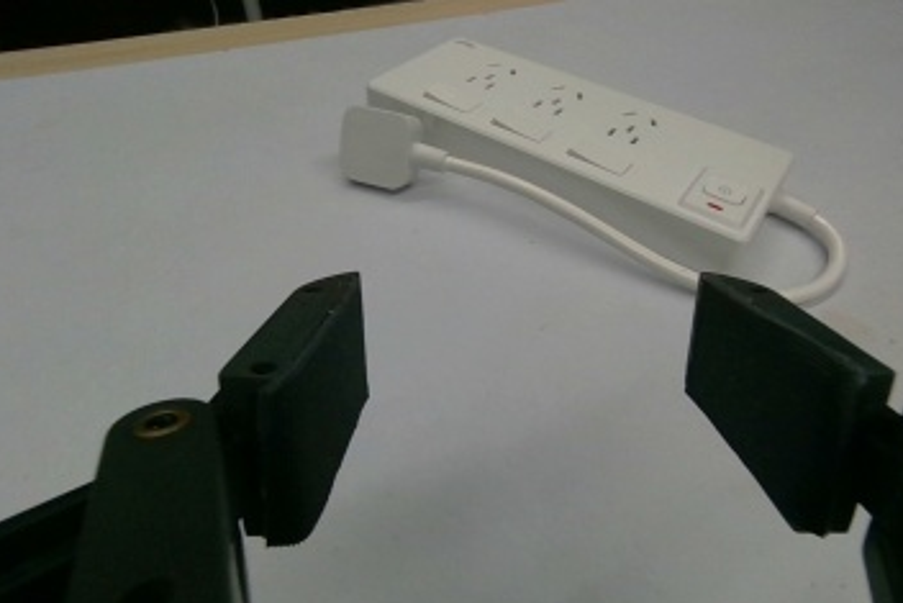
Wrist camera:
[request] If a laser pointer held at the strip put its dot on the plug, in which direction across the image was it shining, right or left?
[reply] left
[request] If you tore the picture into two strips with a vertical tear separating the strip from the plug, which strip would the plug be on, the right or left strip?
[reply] left
